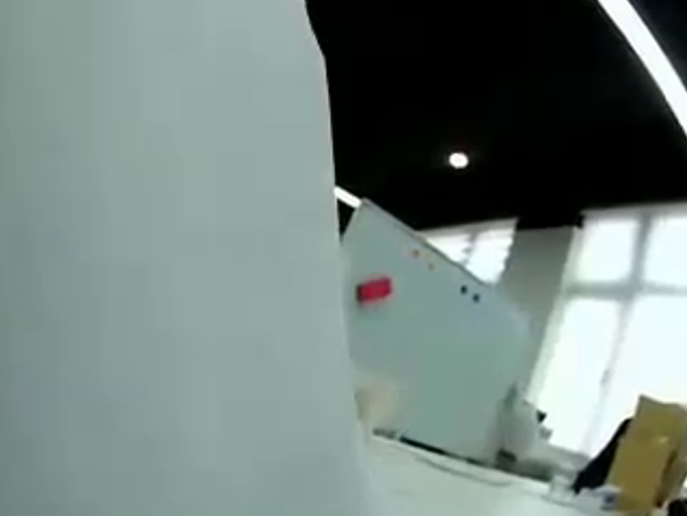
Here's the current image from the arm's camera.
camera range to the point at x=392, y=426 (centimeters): 133
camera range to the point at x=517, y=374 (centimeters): 161
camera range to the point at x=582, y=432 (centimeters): 240
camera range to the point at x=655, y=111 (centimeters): 229
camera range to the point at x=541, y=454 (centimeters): 231
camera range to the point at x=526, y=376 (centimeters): 299
